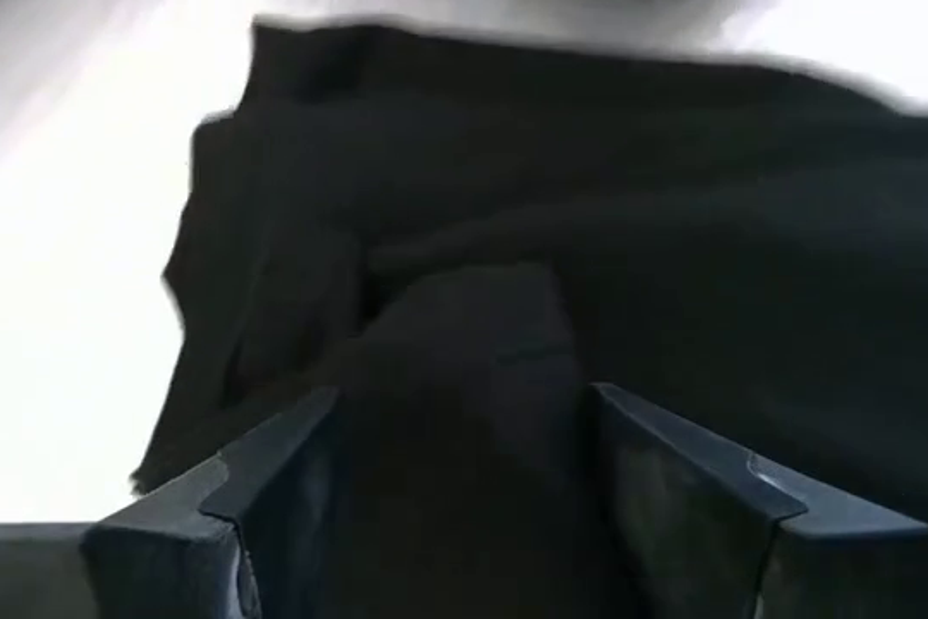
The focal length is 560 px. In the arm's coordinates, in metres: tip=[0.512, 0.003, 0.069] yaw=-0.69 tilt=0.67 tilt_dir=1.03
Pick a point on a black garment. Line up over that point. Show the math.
Black garment: at (459, 363)
Spot straight below the gripper: (463, 412)
Gap right in the image ≈ 0.000 m
Gap up in the image ≈ 0.009 m
Image right, in the arm's axes = (cos(yaw), sin(yaw)) = (cos(-0.69), sin(-0.69)) = (0.771, -0.637)
Image up, in the arm's axes = (-sin(yaw), cos(yaw)) = (0.637, 0.771)
Move = gap right × image right + gap up × image up = 0.000 × (0.771, -0.637) + 0.009 × (0.637, 0.771) = (0.006, 0.007) m
Goal = tip + move = (0.512, 0.003) + (0.006, 0.007) = (0.518, 0.010) m
Distance to move = √(0.006² + 0.007²) = 0.009 m
Lined up before moving (within 0.02 m)? 0.009 < 0.02, so yes
